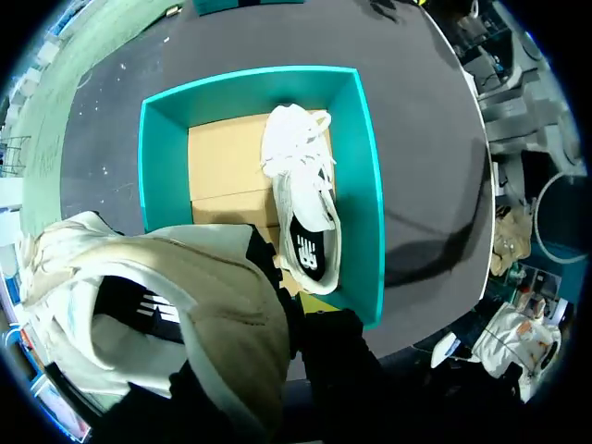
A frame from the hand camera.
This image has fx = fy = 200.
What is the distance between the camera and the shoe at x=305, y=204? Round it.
Around 9in.

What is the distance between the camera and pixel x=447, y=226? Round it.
Around 15in.

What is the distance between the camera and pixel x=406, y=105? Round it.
Around 13in.

